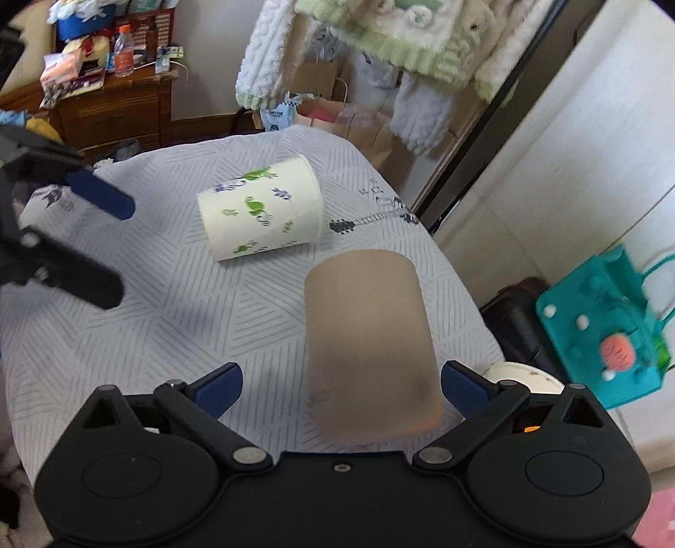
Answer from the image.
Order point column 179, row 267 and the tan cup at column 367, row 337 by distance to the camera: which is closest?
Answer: The tan cup at column 367, row 337
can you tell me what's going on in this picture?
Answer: a black gripper is reaching over a cloth-covered surface with a smooth tan object and a patterned white cup lying on its side, in a cluttered room with fluffy clothes hanging behind.
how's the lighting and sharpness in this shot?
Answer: the lighting is soft and fairly even, and most of the scene is reasonably clear, though the tan object looks smooth and short on detail.
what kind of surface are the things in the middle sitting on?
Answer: they're on a surface covered with a whitish cloth that has a grey line pattern.
